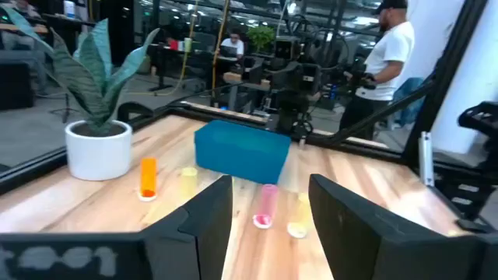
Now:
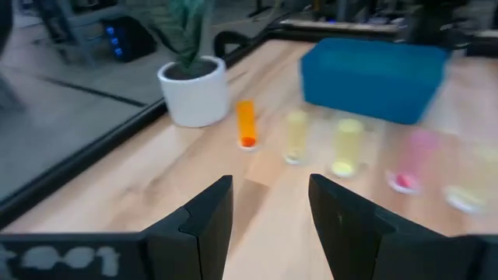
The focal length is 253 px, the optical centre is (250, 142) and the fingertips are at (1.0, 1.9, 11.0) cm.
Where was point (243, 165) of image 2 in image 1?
[141, 212]
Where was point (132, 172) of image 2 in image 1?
[18, 219]
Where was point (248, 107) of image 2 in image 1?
[152, 163]
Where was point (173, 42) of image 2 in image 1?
[89, 105]
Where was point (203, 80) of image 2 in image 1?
[111, 139]
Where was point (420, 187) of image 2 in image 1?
[273, 224]
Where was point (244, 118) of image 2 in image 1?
[147, 173]
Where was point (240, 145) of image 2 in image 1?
[140, 196]
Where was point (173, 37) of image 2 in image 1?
[91, 101]
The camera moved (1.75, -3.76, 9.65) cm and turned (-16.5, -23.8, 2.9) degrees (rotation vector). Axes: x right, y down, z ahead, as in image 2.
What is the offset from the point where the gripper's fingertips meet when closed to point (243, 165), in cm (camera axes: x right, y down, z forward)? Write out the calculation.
Same point in image 1: (141, 212)
Lens distortion: small
Corrected for the turn = (141, 212) rotated by (16.5, 23.8, -2.9) degrees = (256, 136)
Parallax in y = 136 - 165 = -29 px
Pixels from centre = 136 - 142 = -6 px
Depth = (focal length * move down - pixels from centre * move ahead) / parallax = (253 * (-3.76) - (-6) * 9.65) / (-29) = (-951.28 - (-57.9)) / (-29) = -893.38 / (-29) = 30.8 cm
Right of the camera = (x - centre x) * depth / focal length = (243 - 250) * 30.8 / 253 = -0.9 cm
Down from the camera = (y - centre y) * depth / focal length = (165 - 142) * 30.8 / 253 = 2.8 cm
Offset = (right, down, depth) - fingertips = (-0.9, 2.8, 30.8) - (1.0, 1.9, 11.0) = (-1.9, 0.9, 19.8) cm
Between the fingers? no
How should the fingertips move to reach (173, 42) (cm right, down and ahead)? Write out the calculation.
Same point in image 1: (89, 105)
Lens distortion: small
Corrected for the turn = (89, 105) rotated by (16.5, 23.8, -2.9) degrees = (202, 42)
Parallax in x = 202 - 173 = 29 px
Pixels from centre = 202 - 250 = -48 px
Depth = (focal length * move right - pixels from centre * move ahead) / parallax = (253 * 1.75 - (-48) * 9.65) / 29 = (442.75 - (-463.2)) / 29 = 905.95 / 29 = 31.2 cm
Right of the camera: about -9.7 cm
Down from the camera: about -12.5 cm
Offset = (right, down, depth) - fingertips = (-9.7, -12.5, 31.2) - (1.0, 1.9, 11.0) = (-10.7, -14.4, 20.2) cm
Between the fingers? no
